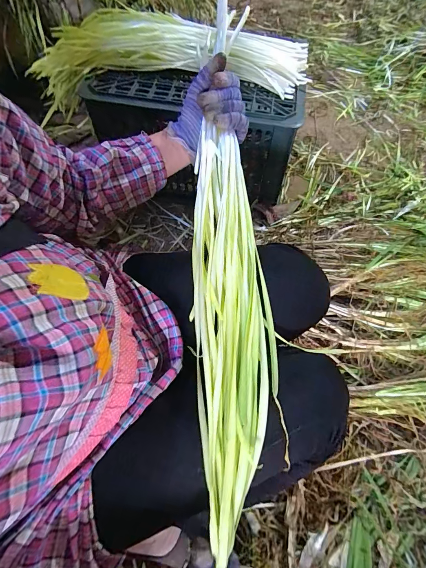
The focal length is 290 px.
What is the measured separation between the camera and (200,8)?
104.6 cm

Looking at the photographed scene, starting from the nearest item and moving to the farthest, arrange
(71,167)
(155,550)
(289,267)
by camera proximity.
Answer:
(71,167) → (289,267) → (155,550)

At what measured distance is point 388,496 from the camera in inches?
21.75

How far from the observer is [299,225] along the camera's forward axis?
778 mm

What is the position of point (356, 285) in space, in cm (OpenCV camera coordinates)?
(30.3, -0.2, 60.5)

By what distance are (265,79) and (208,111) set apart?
0.353 metres

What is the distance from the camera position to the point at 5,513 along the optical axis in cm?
20.5

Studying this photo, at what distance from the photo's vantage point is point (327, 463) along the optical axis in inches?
21.23

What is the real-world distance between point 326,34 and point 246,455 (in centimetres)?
174.4

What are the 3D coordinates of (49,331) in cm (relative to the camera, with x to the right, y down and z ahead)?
(-11.4, 3.1, 21.5)

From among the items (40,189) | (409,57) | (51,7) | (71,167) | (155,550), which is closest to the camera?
(40,189)

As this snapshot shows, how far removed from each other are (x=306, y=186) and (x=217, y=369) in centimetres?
74.1

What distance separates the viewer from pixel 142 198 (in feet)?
1.421

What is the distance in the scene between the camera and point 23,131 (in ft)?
0.851

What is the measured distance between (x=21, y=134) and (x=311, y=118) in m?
1.044

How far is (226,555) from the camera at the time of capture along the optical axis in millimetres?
318

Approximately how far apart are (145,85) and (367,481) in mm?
910

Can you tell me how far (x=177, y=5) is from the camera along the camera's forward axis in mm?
853

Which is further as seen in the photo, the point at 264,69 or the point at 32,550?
the point at 264,69

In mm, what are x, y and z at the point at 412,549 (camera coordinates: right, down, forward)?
(334, 436, 523)

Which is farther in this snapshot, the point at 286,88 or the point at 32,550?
the point at 286,88

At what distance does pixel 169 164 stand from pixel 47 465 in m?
0.354

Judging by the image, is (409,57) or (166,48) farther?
(409,57)
